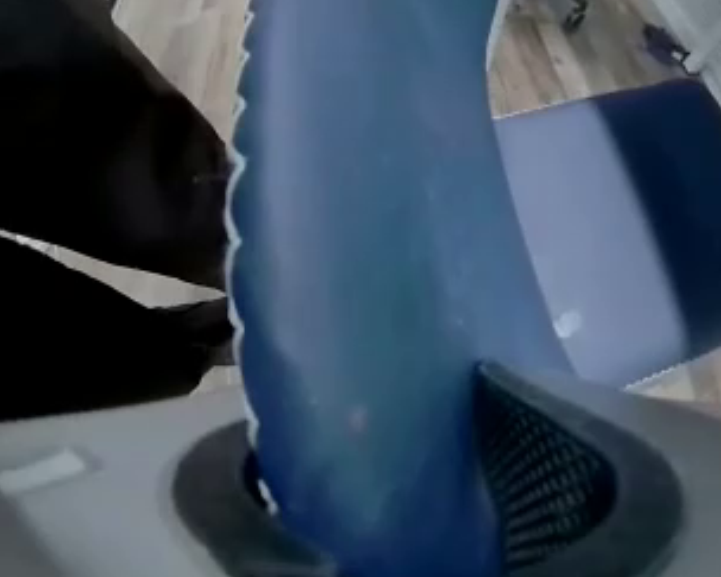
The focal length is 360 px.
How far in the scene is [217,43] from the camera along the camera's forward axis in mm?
971

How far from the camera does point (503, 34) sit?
0.885 m

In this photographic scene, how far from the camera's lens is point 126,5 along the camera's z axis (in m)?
1.040

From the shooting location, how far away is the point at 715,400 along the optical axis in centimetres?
69.0

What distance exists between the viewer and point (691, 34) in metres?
0.759

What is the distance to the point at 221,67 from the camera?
3.143ft

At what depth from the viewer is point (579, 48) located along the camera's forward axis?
854 mm

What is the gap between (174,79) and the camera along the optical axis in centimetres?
96.8

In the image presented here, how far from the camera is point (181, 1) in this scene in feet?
3.325
